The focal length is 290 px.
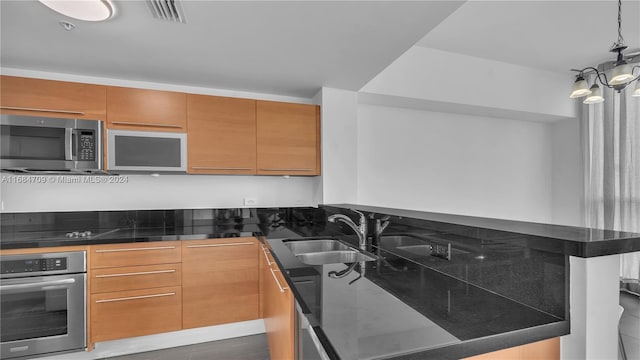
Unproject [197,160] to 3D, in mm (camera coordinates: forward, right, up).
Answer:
(2557, -1069, 170)

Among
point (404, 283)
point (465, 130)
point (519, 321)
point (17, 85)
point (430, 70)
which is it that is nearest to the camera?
point (519, 321)

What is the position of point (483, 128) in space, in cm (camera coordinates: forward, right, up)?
(385, 215, 68)

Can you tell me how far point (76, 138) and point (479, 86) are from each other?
383cm

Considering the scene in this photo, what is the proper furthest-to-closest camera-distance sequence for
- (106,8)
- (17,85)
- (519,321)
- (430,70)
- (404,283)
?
(430,70)
(17,85)
(106,8)
(404,283)
(519,321)

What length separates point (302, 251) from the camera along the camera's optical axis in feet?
6.51

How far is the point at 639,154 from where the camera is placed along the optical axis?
128 inches

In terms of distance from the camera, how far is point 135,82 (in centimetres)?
262

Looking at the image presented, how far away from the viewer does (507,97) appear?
342 cm

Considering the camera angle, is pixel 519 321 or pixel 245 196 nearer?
pixel 519 321

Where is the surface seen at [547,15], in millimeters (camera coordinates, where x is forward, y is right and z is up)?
(2451, 1903, 1376)

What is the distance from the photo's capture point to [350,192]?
2.95 m

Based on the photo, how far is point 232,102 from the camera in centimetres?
266

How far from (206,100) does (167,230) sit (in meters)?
1.19

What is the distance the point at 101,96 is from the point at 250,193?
1.46m

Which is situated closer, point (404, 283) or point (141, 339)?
point (404, 283)

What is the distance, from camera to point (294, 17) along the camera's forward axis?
1.68 metres

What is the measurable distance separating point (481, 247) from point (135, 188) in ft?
9.16

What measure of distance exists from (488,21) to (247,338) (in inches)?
134

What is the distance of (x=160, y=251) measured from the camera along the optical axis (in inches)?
87.3

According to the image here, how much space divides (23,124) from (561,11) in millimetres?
4242

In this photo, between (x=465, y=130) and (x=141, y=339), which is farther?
(x=465, y=130)

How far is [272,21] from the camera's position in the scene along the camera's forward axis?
1716mm
